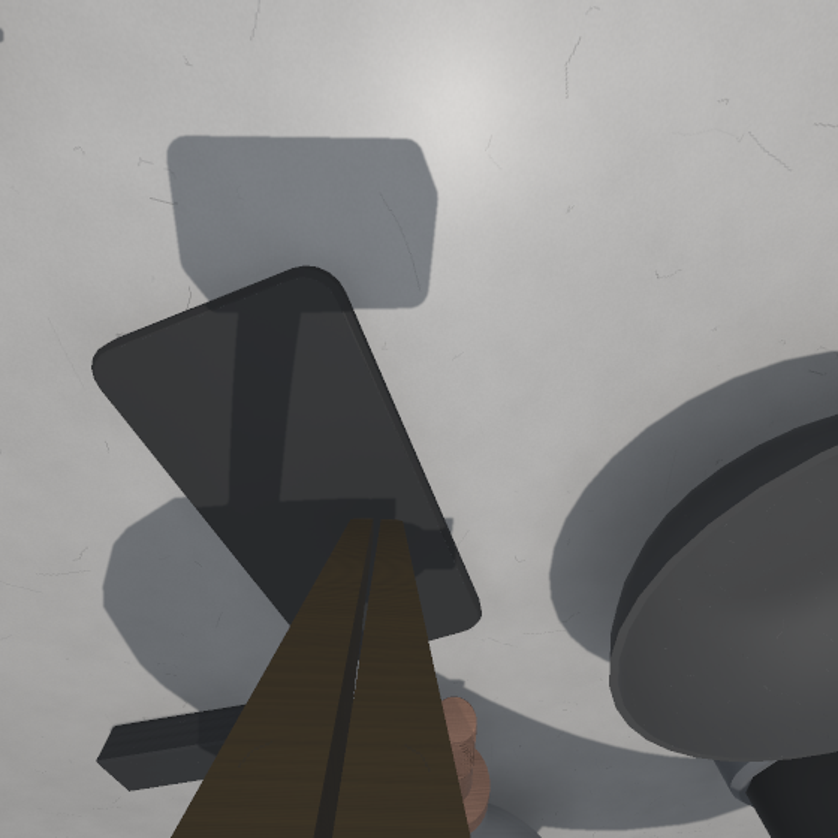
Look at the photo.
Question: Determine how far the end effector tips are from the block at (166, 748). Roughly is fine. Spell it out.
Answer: one hundred seventy-three millimetres

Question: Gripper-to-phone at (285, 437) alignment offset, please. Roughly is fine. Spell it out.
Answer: twenty-eight millimetres left and twenty-seven millimetres up

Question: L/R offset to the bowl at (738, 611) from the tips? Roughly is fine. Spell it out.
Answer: one hundred fifty-seven millimetres right

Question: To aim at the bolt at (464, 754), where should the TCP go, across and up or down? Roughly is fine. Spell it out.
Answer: thirty-four millimetres right and one hundred thirty-two millimetres down

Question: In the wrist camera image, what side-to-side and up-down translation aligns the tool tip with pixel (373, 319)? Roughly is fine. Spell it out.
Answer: zero millimetres left and sixty-one millimetres up

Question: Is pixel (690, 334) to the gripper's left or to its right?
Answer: right

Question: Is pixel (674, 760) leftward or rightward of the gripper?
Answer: right

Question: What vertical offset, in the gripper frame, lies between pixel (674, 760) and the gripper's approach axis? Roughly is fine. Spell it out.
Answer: two hundred twenty millimetres down

